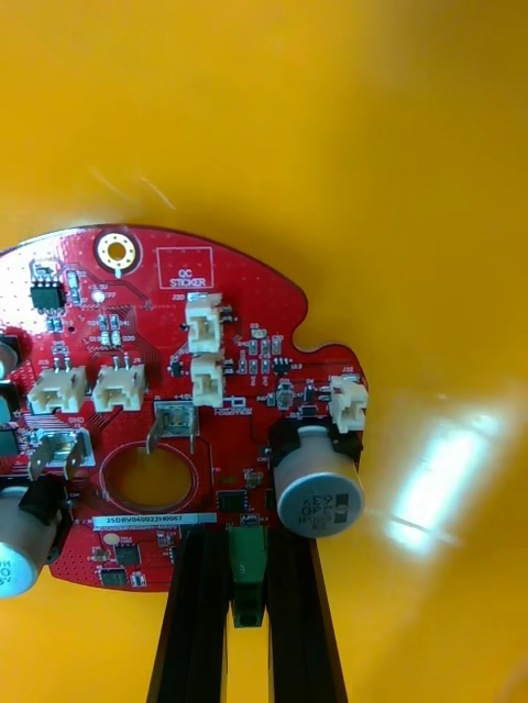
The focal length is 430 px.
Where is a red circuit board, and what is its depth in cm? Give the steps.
Pixel: (259, 313)
Edges: (20, 408), (327, 408)
Apparent size = 327 − 20 = 307 px
Real size ≈ 6.1 cm
Distance = focal length × real size / apparent size = 430 × 6.1 / 307 = 8.5 cm
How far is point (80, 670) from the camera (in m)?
0.126
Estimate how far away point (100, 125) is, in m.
0.082
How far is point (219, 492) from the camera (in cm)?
9.6
